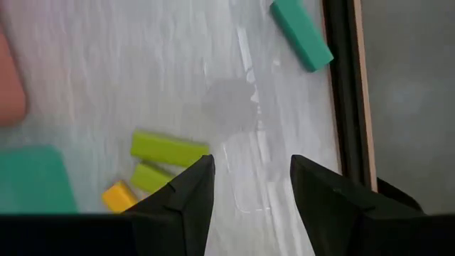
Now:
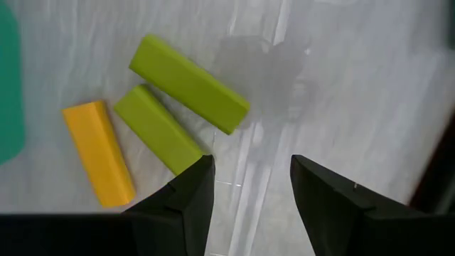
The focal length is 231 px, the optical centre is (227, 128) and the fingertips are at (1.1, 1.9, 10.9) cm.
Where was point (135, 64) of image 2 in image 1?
[133, 151]
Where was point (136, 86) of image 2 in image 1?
[138, 164]
